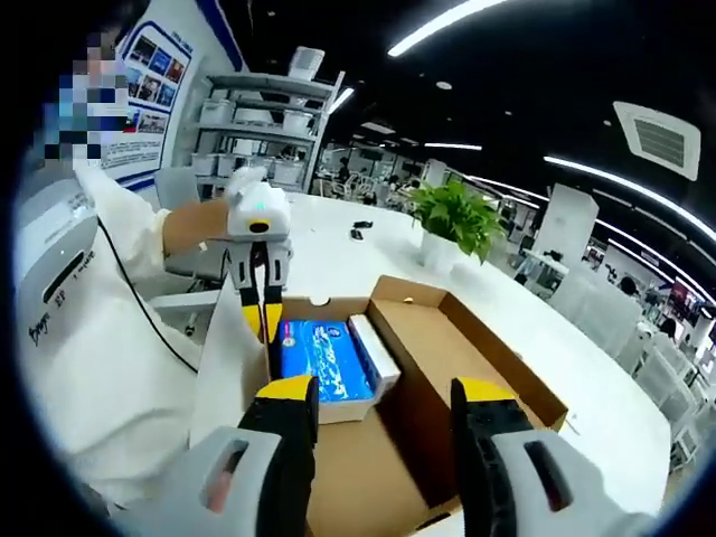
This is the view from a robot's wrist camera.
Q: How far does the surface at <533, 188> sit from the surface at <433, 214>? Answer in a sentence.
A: The surface at <433, 214> and the surface at <533, 188> are 5.213 m apart.
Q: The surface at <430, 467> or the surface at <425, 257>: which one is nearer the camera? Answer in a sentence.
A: Between the surface at <430, 467> and the surface at <425, 257>, the lens is nearest to the surface at <430, 467>.
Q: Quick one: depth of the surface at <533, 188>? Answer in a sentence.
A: The surface at <533, 188> lies at roughly 4.266 m from the camera.
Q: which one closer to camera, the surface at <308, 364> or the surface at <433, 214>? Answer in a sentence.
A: Between the surface at <308, 364> and the surface at <433, 214>, the one more in the foreground is the surface at <308, 364>.
